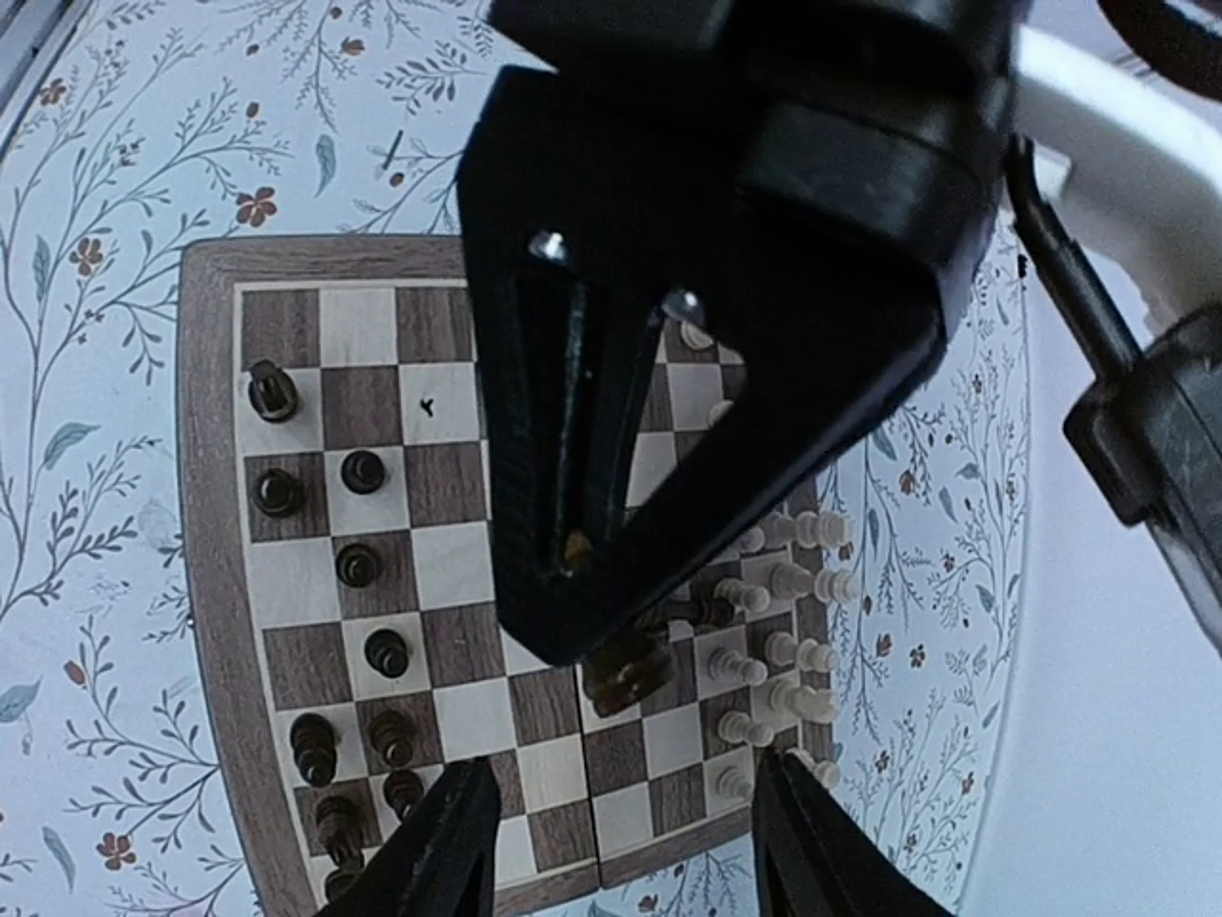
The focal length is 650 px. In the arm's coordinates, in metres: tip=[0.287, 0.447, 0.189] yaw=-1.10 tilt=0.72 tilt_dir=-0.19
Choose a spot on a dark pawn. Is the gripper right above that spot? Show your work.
Dark pawn: at (312, 736)
Where the gripper would land: (425, 639)
Offset right in the image ≈ -0.046 m
Offset up in the image ≈ -0.031 m
Image right, in the arm's axes = (cos(yaw), sin(yaw)) = (cos(-1.10), sin(-1.10)) = (0.454, -0.891)
Image up, in the arm's axes = (-sin(yaw), cos(yaw)) = (0.891, 0.454)
Move = offset right · image right + offset up · image up = -0.046 · (0.454, -0.891) + (-0.031) · (0.891, 0.454) = (-0.049, 0.027) m
Goal = tip + move = (0.287, 0.447) + (-0.049, 0.027) = (0.238, 0.474) m
Distance to move = √((-0.049)² + 0.027²) = 0.056 m
Lined up (within 0.02 m)? 0.056 ≥ 0.02, so no
